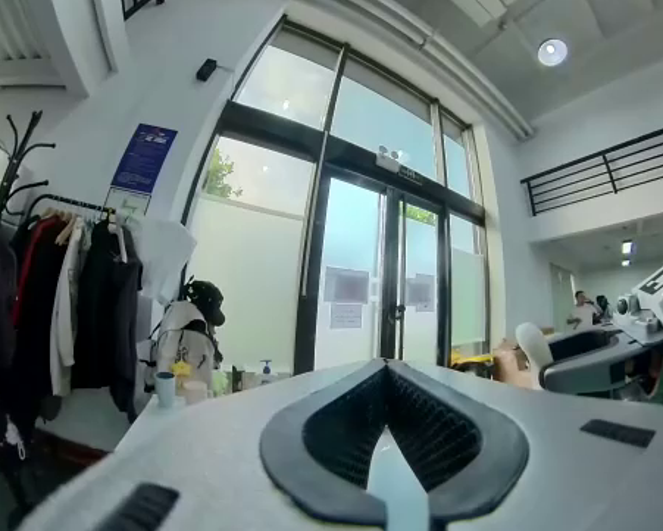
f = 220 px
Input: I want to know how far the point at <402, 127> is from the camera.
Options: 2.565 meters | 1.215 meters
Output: 2.565 meters
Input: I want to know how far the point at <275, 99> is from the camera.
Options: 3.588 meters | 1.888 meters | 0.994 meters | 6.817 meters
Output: 1.888 meters
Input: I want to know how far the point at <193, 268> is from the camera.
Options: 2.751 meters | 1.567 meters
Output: 1.567 meters
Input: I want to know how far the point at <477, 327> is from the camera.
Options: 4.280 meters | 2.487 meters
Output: 2.487 meters
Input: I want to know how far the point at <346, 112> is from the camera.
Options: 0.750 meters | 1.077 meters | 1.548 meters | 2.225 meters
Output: 2.225 meters
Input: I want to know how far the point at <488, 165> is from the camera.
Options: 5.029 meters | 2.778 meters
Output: 2.778 meters
